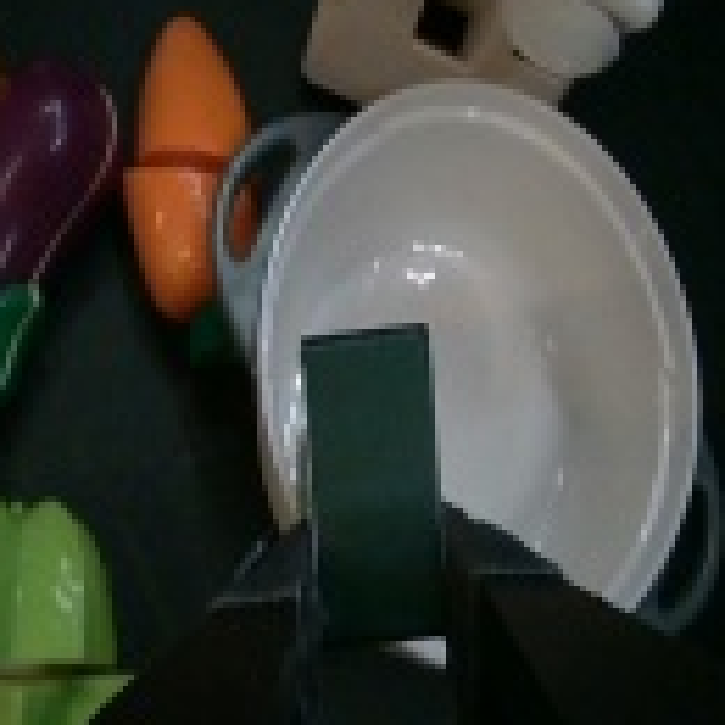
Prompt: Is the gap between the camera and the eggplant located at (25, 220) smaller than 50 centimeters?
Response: Yes

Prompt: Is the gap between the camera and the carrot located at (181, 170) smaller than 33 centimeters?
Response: Yes

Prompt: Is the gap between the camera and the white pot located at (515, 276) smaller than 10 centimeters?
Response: No

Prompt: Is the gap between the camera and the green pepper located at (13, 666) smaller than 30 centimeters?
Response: Yes

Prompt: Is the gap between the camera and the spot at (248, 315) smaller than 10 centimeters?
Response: No

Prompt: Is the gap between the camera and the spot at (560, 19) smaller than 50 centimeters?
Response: Yes

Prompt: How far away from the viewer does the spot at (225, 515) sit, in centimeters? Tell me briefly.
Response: Relative to the camera, the spot at (225, 515) sits at a depth of 24.9 centimeters.

